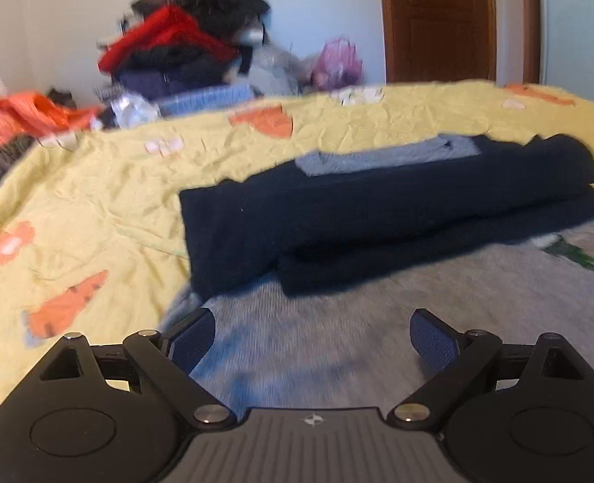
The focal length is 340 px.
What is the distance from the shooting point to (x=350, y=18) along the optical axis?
6.151ft

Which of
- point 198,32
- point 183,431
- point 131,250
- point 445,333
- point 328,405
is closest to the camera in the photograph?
point 183,431

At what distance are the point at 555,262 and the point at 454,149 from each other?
20.1cm

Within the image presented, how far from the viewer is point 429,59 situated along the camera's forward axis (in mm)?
2016

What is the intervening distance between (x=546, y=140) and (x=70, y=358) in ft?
1.392

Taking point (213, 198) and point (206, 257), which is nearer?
point (206, 257)

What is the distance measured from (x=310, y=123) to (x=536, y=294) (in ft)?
1.236

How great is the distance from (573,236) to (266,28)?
2221mm

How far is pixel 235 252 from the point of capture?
22.8cm

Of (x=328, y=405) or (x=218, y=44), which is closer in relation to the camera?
(x=328, y=405)

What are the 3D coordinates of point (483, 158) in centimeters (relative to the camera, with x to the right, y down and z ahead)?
(19.2, -8.5, 30.6)

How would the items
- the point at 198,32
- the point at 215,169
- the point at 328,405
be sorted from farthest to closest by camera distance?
the point at 198,32
the point at 215,169
the point at 328,405

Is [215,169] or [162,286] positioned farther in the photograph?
[215,169]

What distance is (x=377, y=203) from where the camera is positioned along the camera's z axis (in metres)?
0.247

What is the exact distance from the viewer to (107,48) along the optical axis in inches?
58.19

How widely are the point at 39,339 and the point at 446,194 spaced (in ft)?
1.101

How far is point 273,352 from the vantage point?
0.174 m

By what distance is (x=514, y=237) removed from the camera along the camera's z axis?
216mm

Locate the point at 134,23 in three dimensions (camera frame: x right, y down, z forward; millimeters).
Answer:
(-923, -1195, 1447)

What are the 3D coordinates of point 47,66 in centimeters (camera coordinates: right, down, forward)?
(-194.4, -130.9, 182.5)

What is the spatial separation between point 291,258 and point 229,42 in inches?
67.14

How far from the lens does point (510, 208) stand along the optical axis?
0.234 meters

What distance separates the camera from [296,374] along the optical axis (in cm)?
16.2
